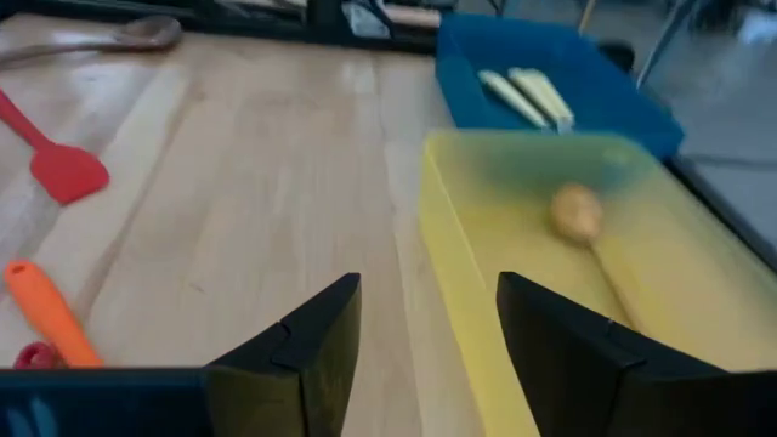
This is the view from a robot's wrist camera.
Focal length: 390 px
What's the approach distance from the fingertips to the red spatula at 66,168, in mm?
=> 192 millimeters
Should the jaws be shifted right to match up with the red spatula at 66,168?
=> no
